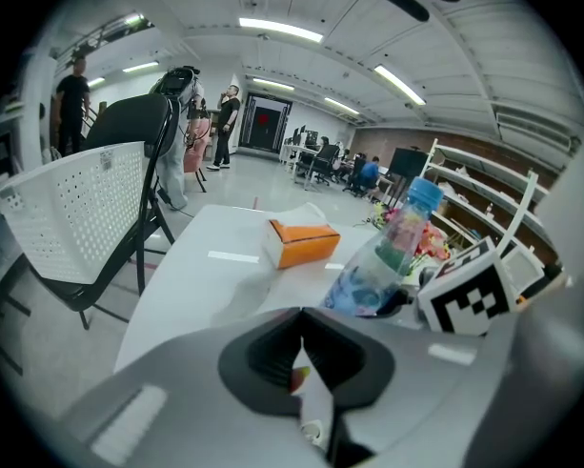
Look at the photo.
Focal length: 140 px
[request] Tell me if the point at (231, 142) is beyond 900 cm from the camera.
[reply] No.
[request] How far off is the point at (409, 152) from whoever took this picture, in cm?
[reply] 264.7 cm.
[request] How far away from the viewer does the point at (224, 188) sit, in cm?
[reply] 178.7 cm.
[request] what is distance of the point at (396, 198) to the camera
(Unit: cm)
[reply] 321.1 cm.
